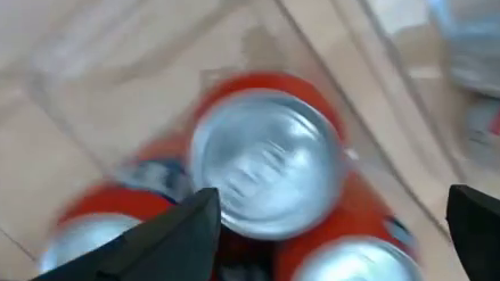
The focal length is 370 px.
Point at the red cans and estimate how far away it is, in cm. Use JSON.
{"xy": [267, 164], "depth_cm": 14.4}
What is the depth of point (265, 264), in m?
0.18
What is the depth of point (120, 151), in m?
0.25
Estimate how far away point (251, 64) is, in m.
0.24
